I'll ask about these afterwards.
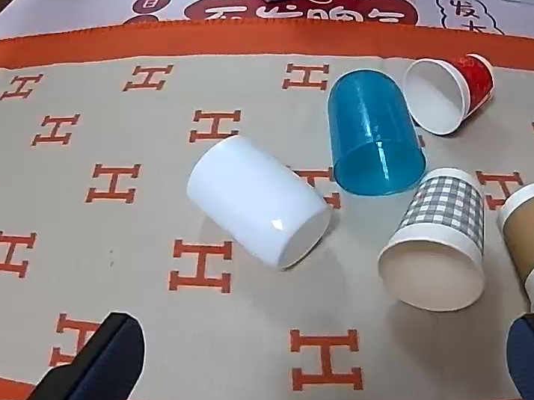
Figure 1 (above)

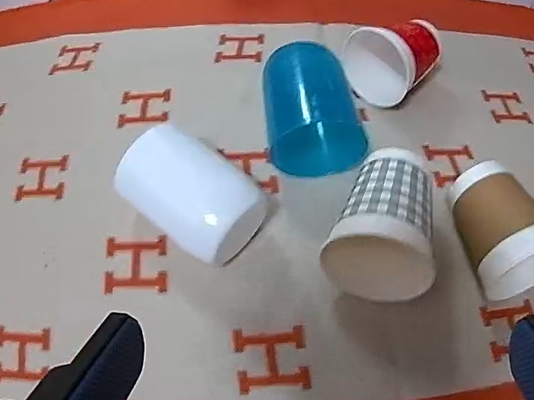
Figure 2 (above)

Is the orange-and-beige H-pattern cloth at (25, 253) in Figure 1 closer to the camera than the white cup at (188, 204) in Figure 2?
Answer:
no
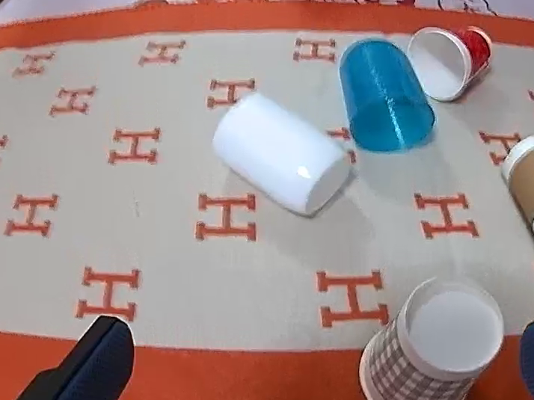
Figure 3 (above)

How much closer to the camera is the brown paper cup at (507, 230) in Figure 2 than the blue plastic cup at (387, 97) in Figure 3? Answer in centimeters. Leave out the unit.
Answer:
8.1
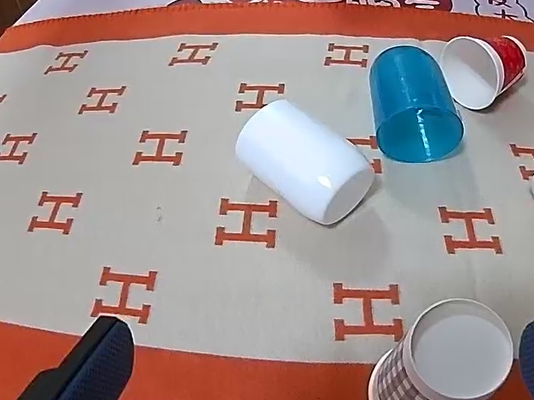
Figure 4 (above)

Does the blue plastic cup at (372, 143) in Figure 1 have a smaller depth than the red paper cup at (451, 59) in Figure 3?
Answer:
yes
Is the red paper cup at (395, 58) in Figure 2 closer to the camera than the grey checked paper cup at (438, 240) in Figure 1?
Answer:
no
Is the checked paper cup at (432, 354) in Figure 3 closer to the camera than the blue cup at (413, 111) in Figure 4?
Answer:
yes
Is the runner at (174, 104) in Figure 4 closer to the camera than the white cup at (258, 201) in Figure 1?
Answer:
no
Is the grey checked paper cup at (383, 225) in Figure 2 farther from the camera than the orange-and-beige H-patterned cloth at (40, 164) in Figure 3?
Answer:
no
